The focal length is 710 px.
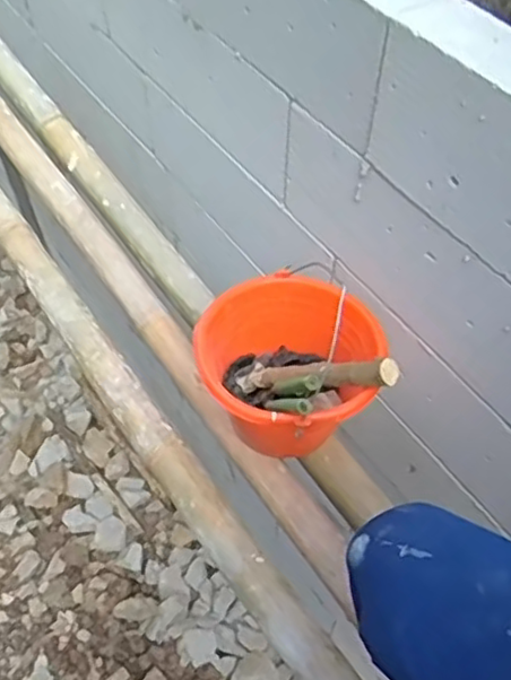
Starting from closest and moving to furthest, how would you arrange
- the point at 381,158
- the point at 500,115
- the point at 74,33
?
the point at 500,115 < the point at 381,158 < the point at 74,33

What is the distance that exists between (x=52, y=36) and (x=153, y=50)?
0.570 meters

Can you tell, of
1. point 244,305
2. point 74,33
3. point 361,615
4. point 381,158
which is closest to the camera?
point 361,615

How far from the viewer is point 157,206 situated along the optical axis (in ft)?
5.678

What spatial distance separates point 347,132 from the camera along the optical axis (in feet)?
3.081

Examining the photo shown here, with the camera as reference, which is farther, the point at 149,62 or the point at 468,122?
the point at 149,62

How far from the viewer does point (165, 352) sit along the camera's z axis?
3.668ft

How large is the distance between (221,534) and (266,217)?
0.566 m

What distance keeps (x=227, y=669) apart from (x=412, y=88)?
8.049 ft

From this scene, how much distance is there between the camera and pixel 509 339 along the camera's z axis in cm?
84.0

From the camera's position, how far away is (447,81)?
0.743 meters

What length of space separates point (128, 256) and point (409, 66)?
61.2 centimetres

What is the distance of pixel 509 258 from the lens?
778mm

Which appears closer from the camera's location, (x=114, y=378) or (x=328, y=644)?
(x=328, y=644)

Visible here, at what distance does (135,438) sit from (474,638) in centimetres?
61.5

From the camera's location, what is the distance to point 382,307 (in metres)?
1.050

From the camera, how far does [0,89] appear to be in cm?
150.9

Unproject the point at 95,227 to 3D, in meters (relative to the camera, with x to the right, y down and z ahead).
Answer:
(-0.275, -0.194, 1.248)

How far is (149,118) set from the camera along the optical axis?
4.888 ft

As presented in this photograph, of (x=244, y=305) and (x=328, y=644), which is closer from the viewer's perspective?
(x=328, y=644)

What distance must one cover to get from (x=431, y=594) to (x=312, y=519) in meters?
0.364

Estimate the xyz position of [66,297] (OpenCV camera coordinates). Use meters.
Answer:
(-0.312, -0.070, 1.196)

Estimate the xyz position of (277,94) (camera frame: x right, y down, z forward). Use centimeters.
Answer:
(3.3, -35.8, 104.4)
